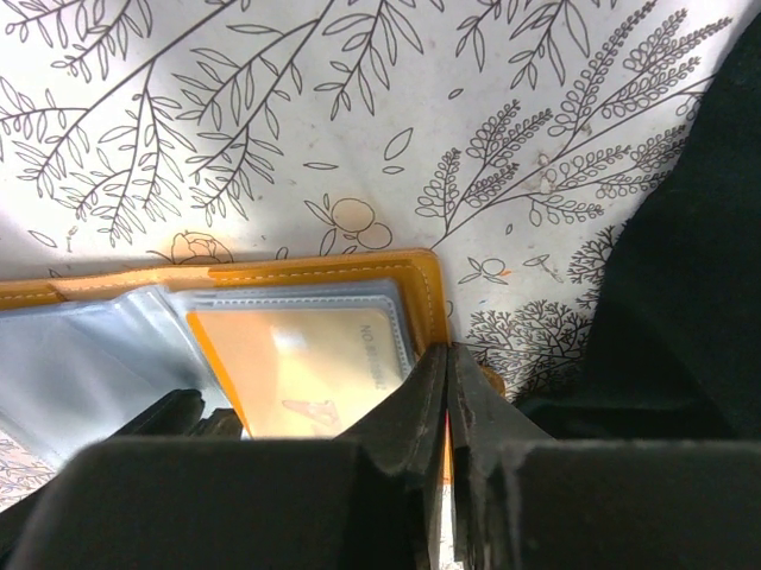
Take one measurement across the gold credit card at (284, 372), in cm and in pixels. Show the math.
Physical span: about 5.4 cm
Edge pixels: (216, 374), (401, 371)
Span in pixels = sqrt((401 - 216)^2 + (374 - 371)^2) = 185 px
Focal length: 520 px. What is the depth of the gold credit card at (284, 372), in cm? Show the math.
Depth = focal length * physical span / span in pixels = 520 * 5.4 / 185 = 15.2 cm
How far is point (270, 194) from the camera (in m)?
0.12
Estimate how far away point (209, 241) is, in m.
0.13
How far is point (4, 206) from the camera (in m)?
0.12
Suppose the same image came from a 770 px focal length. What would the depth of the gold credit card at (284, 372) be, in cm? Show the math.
Depth = focal length * physical span / span in pixels = 770 * 5.4 / 185 = 22.5 cm
